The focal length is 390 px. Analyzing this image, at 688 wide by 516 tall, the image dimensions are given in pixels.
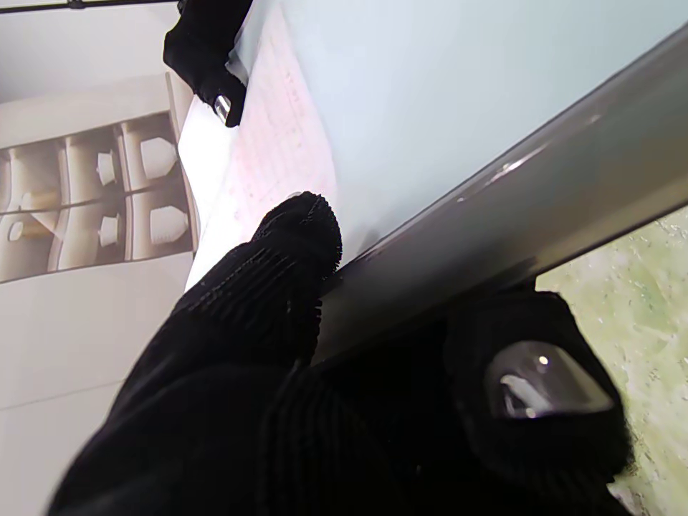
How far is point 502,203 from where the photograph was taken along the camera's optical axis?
0.252 ft

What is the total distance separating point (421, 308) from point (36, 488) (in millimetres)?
772

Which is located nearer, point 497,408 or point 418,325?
point 497,408

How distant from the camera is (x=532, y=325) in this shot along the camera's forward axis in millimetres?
69

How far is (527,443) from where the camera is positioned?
60 mm

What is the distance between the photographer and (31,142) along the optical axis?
884 millimetres

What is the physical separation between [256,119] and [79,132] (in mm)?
927

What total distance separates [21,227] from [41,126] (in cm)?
27.2

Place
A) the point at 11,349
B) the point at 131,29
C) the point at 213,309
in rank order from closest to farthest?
the point at 213,309 → the point at 11,349 → the point at 131,29

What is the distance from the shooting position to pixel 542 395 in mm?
61

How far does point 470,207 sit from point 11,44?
101.29 inches

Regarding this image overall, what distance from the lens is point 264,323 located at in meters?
0.074

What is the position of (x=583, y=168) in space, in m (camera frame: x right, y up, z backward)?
(0.042, 0.016, -0.069)

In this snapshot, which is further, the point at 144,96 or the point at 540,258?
the point at 144,96

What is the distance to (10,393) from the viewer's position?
64.2 cm

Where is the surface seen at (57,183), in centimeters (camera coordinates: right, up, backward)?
(-63.3, 16.4, -84.9)

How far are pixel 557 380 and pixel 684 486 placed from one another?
0.224 meters

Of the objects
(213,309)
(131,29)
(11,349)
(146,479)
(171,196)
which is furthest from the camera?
(131,29)

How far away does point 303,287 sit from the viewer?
8.5 cm

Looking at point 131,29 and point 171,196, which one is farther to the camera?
point 131,29

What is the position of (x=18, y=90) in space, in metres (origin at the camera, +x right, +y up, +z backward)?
(-1.683, 0.865, -1.971)

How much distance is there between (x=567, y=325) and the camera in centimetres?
6.9
